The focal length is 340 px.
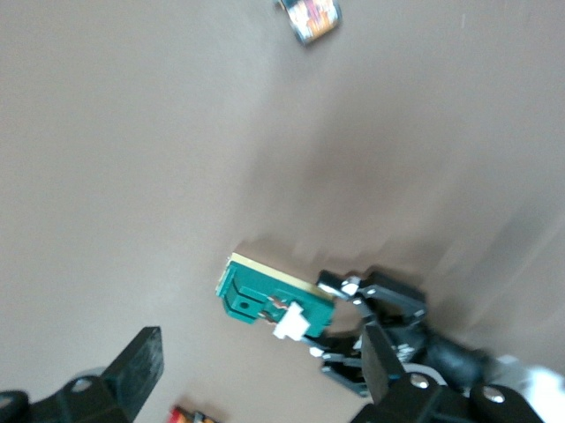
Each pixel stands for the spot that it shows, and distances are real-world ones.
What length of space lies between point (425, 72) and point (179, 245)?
0.28 metres

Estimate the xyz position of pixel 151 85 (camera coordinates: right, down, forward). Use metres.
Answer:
(-0.116, -0.111, 0.296)

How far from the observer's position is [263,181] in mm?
326

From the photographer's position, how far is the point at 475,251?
1.136ft

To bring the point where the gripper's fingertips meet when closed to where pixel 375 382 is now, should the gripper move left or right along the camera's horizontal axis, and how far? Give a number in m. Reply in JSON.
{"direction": "right", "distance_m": 0.044}

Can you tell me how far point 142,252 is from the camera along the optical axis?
366mm

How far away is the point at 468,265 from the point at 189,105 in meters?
0.32

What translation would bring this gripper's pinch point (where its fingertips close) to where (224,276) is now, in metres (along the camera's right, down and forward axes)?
(-0.050, 0.005, 0.182)

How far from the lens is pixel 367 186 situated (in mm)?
324

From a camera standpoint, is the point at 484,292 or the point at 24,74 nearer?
the point at 24,74

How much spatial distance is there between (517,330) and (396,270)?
0.543 ft

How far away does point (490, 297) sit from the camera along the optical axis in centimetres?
36.8

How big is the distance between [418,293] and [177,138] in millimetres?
276

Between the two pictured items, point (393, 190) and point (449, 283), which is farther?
point (449, 283)

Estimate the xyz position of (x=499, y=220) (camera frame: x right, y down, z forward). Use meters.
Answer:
(0.209, 0.008, 0.331)

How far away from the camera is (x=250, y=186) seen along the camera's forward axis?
32.9 centimetres

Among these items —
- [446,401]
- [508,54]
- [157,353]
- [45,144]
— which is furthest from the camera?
[45,144]

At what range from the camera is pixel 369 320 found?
1.132ft

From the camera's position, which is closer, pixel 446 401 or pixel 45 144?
pixel 446 401

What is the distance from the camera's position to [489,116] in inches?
11.50

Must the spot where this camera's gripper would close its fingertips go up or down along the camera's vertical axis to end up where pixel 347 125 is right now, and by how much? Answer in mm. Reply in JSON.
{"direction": "up", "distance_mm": 137}

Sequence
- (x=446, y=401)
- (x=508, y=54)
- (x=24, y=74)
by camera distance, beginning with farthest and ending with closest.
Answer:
1. (x=24, y=74)
2. (x=508, y=54)
3. (x=446, y=401)

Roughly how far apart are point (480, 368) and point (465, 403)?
10.40 inches

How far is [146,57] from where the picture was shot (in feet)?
0.94

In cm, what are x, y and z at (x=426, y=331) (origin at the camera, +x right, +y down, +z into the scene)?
(14.3, 11.9, 34.0)

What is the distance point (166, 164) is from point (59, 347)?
11.90 inches

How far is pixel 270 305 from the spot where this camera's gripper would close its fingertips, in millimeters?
186
